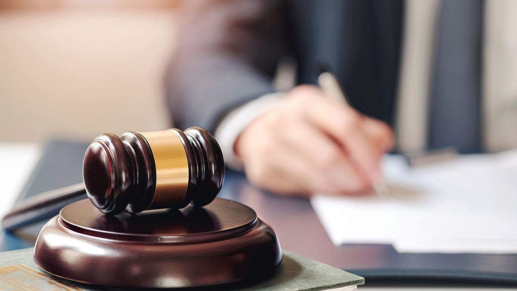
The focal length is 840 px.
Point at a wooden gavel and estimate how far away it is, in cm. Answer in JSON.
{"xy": [153, 170], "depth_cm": 37.2}
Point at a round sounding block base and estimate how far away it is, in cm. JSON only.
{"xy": [158, 246], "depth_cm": 35.9}
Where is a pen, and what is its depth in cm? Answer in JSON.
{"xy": [341, 97], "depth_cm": 67.5}
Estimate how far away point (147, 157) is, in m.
0.372
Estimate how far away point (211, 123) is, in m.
0.689
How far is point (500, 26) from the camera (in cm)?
91.2
